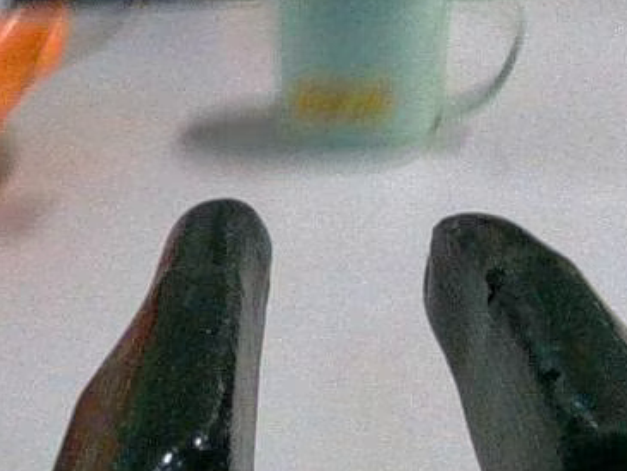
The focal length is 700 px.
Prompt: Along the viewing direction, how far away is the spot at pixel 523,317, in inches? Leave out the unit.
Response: 2.9

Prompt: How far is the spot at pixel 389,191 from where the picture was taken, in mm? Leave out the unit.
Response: 282

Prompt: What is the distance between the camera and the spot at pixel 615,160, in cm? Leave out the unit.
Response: 30.0

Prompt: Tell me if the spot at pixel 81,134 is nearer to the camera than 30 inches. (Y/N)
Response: Y

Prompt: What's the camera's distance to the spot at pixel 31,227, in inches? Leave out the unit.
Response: 10.6

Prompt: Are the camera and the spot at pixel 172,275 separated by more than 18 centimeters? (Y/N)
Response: N

